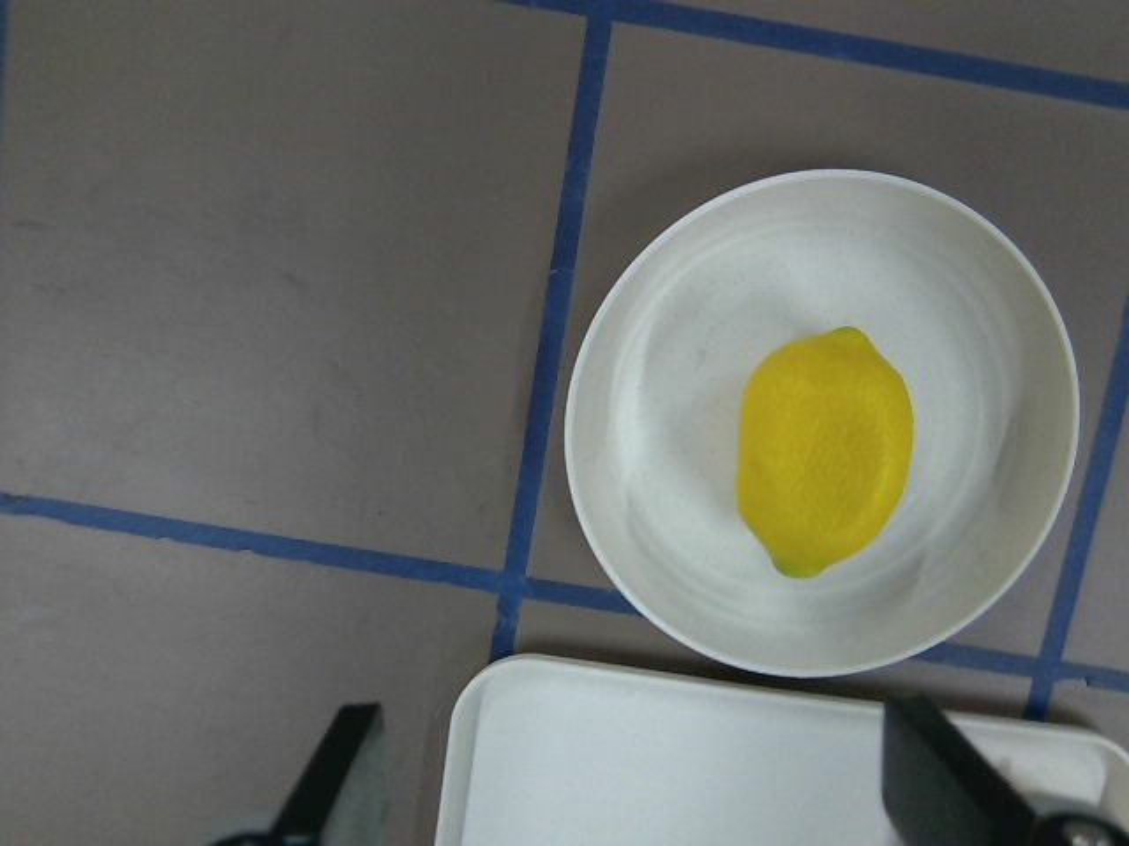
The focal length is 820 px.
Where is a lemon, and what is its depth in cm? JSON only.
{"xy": [824, 452], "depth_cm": 28.2}
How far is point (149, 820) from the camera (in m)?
0.38
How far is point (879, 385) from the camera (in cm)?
28.2
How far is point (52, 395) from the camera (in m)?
0.35
